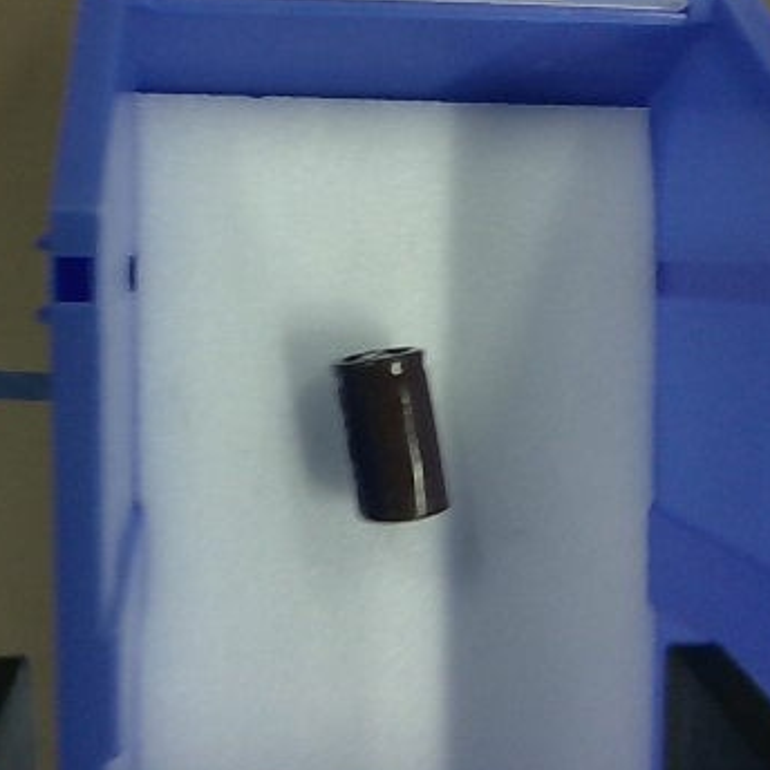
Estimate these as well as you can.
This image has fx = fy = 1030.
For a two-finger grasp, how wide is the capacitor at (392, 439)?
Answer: Approximately 1.1 in.
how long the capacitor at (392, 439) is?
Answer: Approximately 2.2 in.
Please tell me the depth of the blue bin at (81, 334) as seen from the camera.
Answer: Approximately 9.7 in.
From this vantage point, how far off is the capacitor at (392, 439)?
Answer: Approximately 13.1 in.
